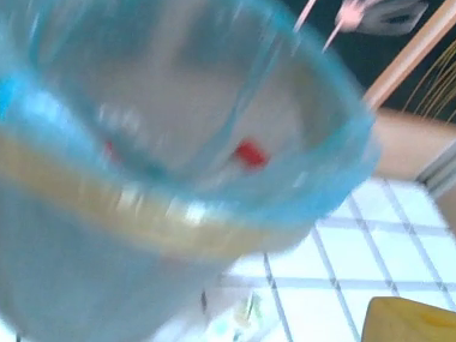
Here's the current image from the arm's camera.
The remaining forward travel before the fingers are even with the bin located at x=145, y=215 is 11.7 cm.
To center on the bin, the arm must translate left.
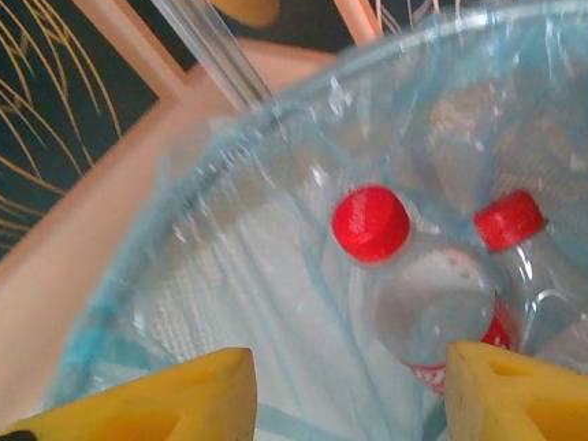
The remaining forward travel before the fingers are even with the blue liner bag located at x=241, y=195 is 12.5 cm.
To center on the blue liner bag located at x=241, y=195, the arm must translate left.
